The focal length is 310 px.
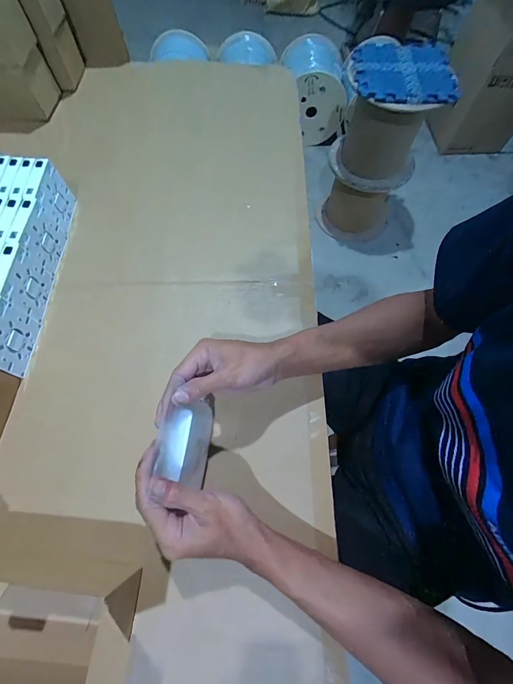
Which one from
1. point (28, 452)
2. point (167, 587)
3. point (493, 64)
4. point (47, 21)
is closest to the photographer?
point (167, 587)

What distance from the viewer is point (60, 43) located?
0.626 m

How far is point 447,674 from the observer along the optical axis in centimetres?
25.5

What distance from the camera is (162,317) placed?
1.588 ft

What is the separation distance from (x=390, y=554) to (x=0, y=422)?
0.553 m

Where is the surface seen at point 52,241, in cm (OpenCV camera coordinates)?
(-33.9, -16.8, 50.7)

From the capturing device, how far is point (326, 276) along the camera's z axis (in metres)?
1.447

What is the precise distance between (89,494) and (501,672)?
444 mm

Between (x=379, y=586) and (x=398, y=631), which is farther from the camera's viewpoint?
(x=379, y=586)

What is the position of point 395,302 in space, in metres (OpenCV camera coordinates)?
(0.186, -0.053, 0.407)

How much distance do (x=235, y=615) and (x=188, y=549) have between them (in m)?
0.149

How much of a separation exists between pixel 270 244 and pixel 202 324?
18.9cm

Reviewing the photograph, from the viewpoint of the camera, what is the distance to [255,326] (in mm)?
476

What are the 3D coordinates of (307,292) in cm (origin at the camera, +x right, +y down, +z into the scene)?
(8.5, -8.2, 50.6)

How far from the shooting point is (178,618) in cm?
34.1

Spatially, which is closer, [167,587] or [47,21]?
[167,587]

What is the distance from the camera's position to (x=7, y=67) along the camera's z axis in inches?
22.93

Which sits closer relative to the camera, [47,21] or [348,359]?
[348,359]

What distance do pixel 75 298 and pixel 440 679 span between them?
0.633m

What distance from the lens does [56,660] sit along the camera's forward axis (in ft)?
1.061

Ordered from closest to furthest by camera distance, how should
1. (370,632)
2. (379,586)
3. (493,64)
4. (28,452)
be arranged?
(370,632) < (379,586) < (28,452) < (493,64)

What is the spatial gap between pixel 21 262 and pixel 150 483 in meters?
0.384

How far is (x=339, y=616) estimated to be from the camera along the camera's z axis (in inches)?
10.96
